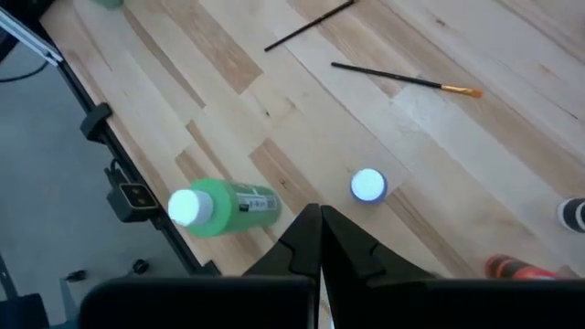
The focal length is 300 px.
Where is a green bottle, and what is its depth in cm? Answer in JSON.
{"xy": [222, 206], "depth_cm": 24.1}
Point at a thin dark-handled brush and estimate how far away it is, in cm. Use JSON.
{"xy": [473, 92], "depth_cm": 32.5}
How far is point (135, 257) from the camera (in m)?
1.396
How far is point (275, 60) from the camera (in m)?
0.398
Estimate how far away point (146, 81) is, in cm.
45.3
